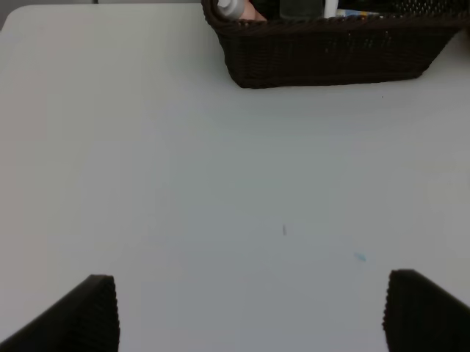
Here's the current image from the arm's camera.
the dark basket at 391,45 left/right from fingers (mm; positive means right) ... +152
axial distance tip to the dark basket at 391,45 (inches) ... 14
